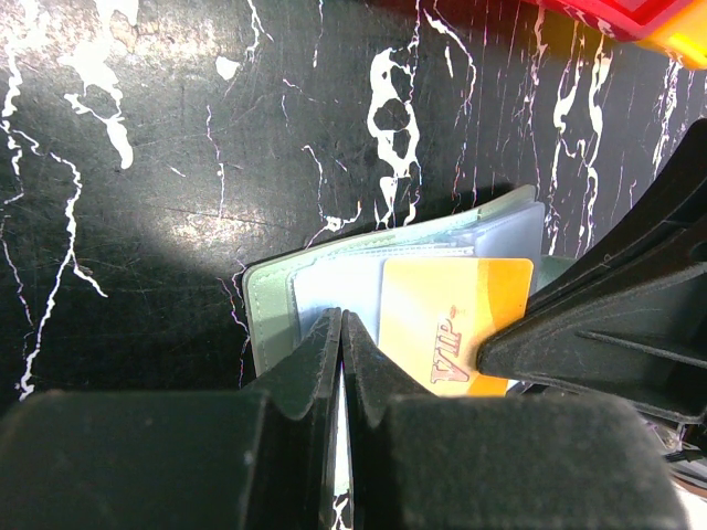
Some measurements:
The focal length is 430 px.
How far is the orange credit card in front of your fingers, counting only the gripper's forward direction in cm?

0.9 cm

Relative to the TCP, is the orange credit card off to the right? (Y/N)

Y

